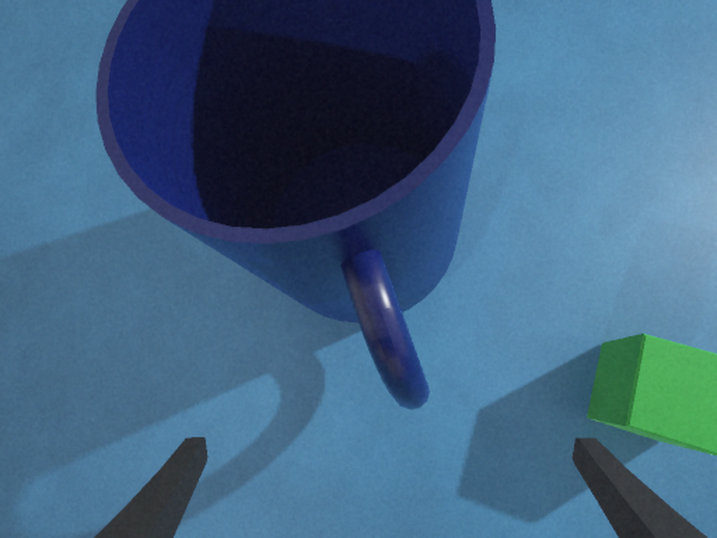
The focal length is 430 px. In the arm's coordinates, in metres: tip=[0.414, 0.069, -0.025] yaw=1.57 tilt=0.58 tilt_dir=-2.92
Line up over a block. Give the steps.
Block: at (657, 391)
Going straight down, the gripper lands at: (402, 425)
Gap right in the image ≈ 0.081 m
Gap up in the image ≈ 0.015 m
Image right, in the arm's axes = (cos(yaw), sin(yaw)) = (cos(1.57), sin(1.57)) = (0.001, 1.000)
Image up, in the arm's axes = (-sin(yaw), cos(yaw)) = (-1.000, 0.001)
Move = gap right * image right + gap up * image up = 0.081 * (0.001, 1.000) + 0.015 * (-1.000, 0.001) = (-0.015, 0.081) m
Target = tip + move = (0.414, 0.069) + (-0.015, 0.081) = (0.399, 0.150) m
Distance to move = sqrt((-0.015)^2 + 0.081^2) = 0.082 m
Already lined up (within 0.02 m)? 0.082 >= 0.02, so no
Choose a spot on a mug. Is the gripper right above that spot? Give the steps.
Mug: at (308, 145)
Going straight down, the gripper lands at: (402, 425)
Gap right in the image ≈ -0.040 m
Gap up in the image ≈ 0.123 m
Image right, in the arm's axes = (cos(yaw), sin(yaw)) = (cos(1.57), sin(1.57)) = (0.001, 1.000)
Image up, in the arm's axes = (-sin(yaw), cos(yaw)) = (-1.000, 0.001)
Move = gap right * image right + gap up * image up = -0.040 * (0.001, 1.000) + 0.123 * (-1.000, 0.001) = (-0.123, -0.040) m
Target = tip + move = (0.414, 0.069) + (-0.123, -0.040) = (0.291, 0.029) m
Distance to move = sqrt((-0.123)^2 + (-0.040)^2) = 0.129 m
Lined up (within 0.02 m)? 0.129 >= 0.02, so no
